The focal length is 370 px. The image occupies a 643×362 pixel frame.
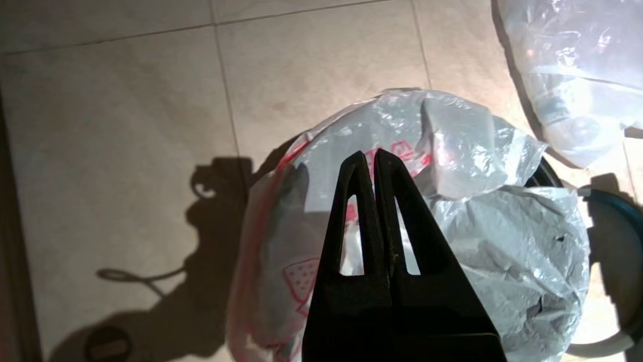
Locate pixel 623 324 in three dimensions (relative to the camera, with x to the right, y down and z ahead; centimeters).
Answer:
(51.7, 24.5, 60.2)

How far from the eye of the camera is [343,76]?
59.2cm

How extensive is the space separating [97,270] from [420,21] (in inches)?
24.82

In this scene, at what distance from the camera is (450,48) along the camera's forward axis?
60.6cm

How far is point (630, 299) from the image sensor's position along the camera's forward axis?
1.974 feet

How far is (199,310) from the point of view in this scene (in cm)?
55.0

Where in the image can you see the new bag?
(514, 243)

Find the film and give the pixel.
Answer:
[588, 55]

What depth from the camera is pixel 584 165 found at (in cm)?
58.8

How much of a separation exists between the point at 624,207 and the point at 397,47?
47.1cm

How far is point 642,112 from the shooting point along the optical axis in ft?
1.888

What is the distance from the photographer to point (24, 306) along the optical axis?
0.512 meters

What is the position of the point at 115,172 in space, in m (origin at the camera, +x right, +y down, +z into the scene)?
(-0.303, -0.013, 0.556)

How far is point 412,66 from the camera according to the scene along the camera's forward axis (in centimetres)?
60.1

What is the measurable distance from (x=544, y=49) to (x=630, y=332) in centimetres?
49.2

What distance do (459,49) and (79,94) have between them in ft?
1.963
